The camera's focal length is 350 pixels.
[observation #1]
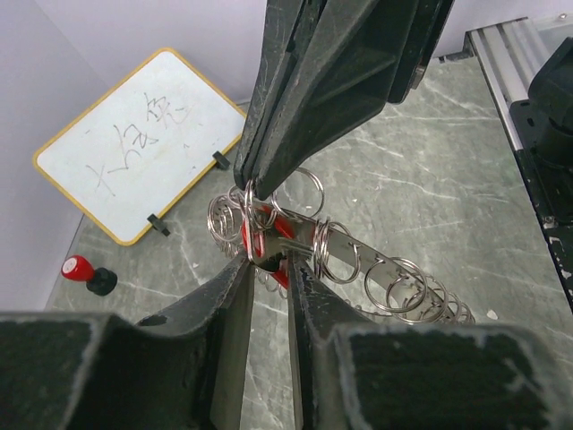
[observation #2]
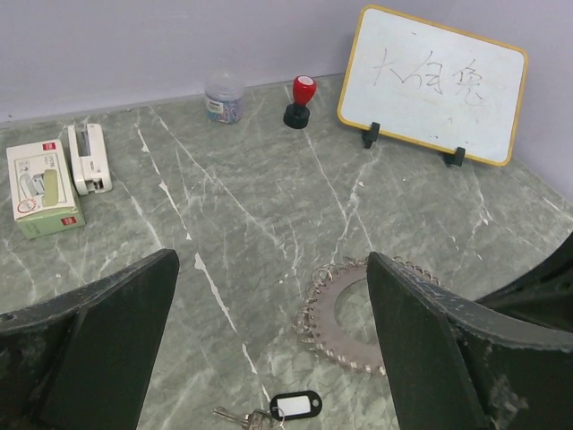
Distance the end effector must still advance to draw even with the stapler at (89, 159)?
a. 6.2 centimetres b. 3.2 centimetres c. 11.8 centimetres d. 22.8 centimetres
d. 22.8 centimetres
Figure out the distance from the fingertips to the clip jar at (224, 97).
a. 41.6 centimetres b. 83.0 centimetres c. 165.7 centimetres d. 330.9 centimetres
a. 41.6 centimetres
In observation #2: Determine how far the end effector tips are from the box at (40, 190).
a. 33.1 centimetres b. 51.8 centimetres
a. 33.1 centimetres
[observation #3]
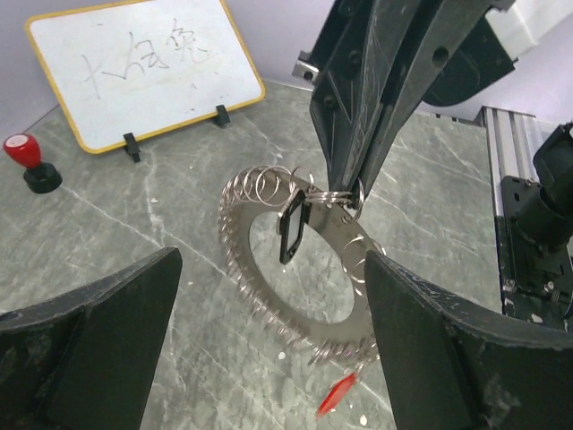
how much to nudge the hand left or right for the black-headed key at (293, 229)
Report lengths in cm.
0.2 centimetres to the right
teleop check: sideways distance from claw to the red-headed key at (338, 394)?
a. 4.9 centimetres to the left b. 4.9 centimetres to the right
b. 4.9 centimetres to the right
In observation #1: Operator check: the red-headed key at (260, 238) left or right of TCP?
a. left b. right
a. left
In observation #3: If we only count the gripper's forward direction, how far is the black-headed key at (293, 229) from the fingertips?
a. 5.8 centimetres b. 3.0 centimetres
b. 3.0 centimetres
